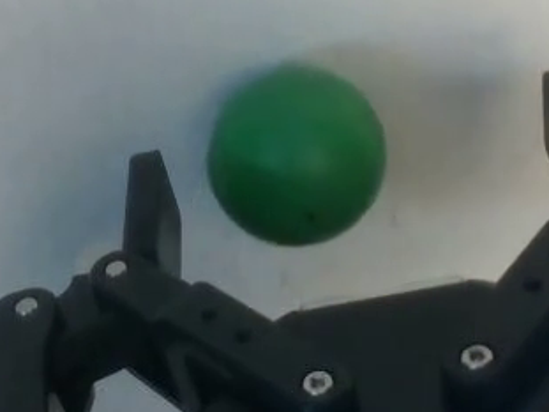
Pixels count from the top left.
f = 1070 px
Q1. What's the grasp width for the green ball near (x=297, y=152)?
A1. 1.7 inches

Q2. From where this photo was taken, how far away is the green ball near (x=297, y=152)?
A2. 9.5 inches

